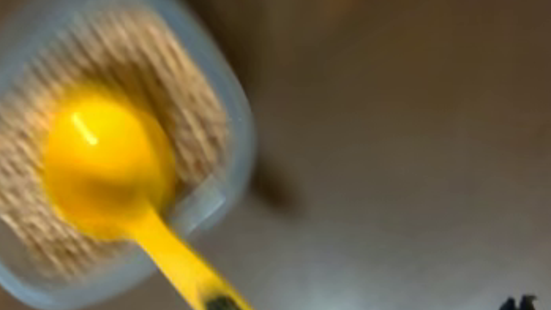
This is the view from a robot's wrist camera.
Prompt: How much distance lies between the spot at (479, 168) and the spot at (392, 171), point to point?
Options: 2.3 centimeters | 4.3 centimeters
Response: 4.3 centimeters

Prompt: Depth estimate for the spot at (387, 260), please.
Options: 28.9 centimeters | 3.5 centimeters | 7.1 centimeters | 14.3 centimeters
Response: 28.9 centimeters

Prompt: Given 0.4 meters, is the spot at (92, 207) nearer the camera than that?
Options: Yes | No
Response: Yes

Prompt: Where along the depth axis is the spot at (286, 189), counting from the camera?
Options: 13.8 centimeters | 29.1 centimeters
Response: 29.1 centimeters

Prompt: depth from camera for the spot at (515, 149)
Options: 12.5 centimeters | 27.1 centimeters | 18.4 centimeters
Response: 27.1 centimeters

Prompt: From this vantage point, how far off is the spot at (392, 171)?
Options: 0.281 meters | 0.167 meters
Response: 0.281 meters

